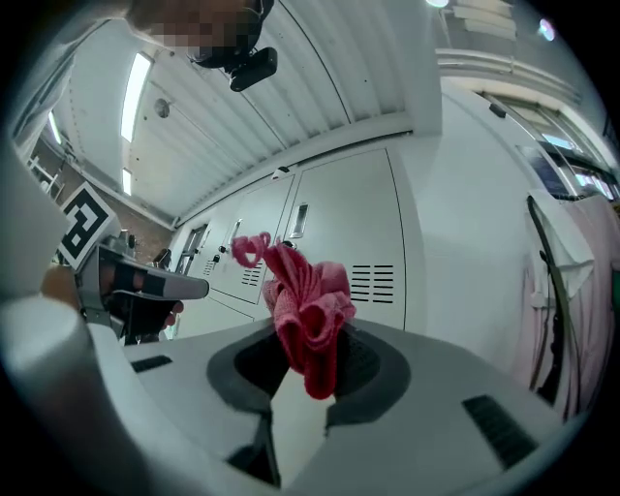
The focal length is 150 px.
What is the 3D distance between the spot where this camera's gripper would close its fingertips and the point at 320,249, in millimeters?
195

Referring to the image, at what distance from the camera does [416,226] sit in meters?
0.214

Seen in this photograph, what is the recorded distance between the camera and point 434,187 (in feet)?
2.042

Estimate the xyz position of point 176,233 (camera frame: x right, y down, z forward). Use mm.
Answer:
(-3769, -302, 3320)

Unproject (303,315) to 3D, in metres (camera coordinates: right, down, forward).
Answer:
(-0.003, 0.041, 0.079)

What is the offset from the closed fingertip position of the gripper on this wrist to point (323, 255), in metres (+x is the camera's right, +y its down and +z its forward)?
(0.034, -0.032, 0.178)

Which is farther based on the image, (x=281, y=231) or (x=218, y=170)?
(x=218, y=170)

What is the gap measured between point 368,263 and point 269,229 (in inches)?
11.08

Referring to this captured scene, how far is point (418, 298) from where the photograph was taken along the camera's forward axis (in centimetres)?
17.3

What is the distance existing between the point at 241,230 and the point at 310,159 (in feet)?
3.796

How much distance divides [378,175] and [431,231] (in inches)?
19.44

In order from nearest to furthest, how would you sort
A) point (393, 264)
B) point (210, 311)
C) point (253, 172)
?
point (393, 264) < point (210, 311) < point (253, 172)

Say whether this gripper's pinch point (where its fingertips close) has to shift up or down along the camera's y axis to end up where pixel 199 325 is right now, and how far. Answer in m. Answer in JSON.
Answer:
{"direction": "down", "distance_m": 0.230}

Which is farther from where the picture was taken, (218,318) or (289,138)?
(289,138)

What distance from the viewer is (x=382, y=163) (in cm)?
30.6

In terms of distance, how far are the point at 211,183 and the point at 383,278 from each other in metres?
2.746

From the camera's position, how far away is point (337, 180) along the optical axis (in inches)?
13.95

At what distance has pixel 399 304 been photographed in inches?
7.21

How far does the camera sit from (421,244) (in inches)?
7.82

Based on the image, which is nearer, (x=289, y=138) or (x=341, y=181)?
(x=341, y=181)

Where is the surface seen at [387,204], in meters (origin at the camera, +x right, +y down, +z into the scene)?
(0.151, -0.077, 0.258)

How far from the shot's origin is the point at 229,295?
37.7cm

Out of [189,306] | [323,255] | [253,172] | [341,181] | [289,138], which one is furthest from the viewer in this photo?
[253,172]

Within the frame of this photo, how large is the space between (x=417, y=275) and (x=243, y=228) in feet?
1.645

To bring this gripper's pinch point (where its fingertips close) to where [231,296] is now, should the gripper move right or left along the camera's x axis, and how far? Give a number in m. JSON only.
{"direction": "left", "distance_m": 0.213}

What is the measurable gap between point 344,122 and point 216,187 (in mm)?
2165

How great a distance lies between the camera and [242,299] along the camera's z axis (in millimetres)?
343
